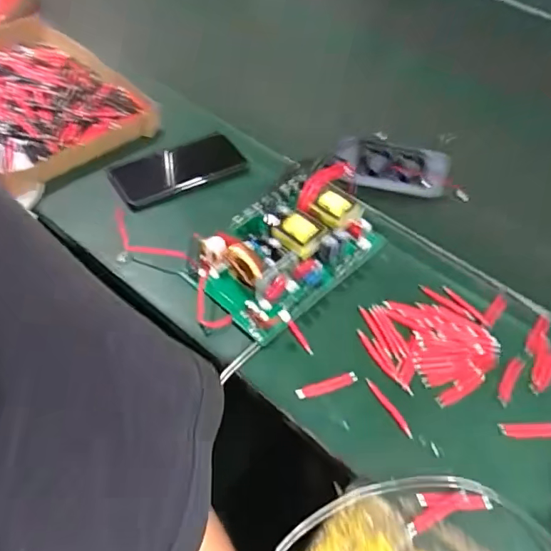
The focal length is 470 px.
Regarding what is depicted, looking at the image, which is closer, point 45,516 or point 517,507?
point 45,516

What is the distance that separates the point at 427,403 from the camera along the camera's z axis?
0.441m

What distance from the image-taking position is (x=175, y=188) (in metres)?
0.581

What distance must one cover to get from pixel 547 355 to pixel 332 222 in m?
0.256

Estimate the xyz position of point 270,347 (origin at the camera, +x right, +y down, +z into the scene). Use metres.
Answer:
(-0.005, 0.070, 0.463)

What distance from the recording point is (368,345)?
471mm

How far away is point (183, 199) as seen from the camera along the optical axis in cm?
58.8

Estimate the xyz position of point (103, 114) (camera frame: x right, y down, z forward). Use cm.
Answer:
(-23.2, -21.6, 63.2)

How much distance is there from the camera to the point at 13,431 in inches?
5.25

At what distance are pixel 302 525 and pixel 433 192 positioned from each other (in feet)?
1.482

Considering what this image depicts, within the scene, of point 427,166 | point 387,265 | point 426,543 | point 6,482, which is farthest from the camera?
point 427,166

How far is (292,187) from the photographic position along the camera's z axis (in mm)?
589

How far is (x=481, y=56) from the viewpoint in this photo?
1363 millimetres

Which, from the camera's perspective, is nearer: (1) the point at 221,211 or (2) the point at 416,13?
(1) the point at 221,211

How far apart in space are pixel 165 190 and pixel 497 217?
3.721 ft

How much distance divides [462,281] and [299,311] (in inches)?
7.56

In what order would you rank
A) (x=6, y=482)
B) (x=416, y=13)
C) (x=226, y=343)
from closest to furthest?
(x=6, y=482) < (x=226, y=343) < (x=416, y=13)

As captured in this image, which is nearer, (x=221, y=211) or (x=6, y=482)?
(x=6, y=482)

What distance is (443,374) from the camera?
46.4 cm

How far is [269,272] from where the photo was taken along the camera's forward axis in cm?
48.1

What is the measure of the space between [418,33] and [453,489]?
4.211 feet

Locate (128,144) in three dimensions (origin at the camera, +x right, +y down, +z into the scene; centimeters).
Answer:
(-19.4, -17.3, 62.0)

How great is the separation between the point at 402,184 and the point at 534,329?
0.235 metres
